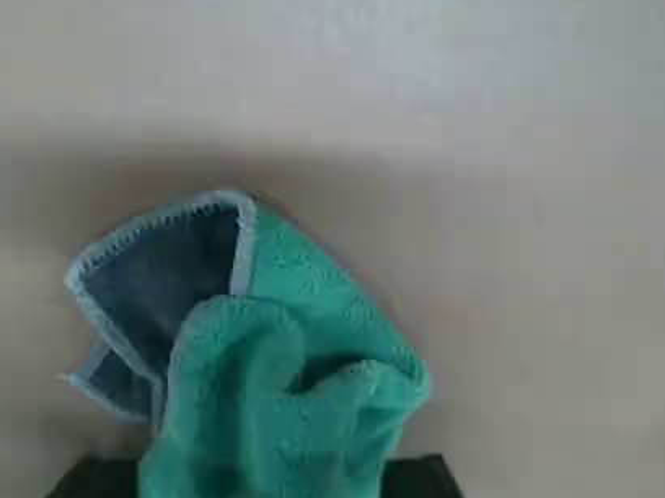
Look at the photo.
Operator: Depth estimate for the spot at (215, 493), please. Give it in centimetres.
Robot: 16.1
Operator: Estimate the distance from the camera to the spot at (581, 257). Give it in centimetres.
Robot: 19.5
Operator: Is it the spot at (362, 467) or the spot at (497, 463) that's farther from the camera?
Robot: spot at (497, 463)
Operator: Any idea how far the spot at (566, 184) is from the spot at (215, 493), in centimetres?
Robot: 13.3
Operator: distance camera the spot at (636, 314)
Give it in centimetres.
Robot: 20.1
